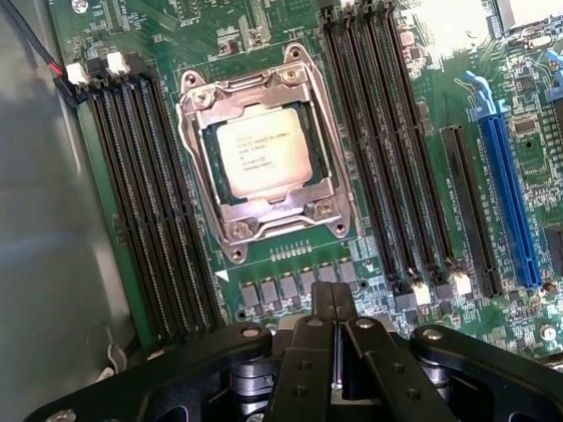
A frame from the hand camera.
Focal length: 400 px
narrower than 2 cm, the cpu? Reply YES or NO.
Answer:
NO
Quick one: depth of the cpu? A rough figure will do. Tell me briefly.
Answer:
Seen from the camera, the cpu lies at a depth of 20 cm.
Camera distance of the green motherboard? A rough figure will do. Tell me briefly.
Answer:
The green motherboard is at a depth of 20 cm.
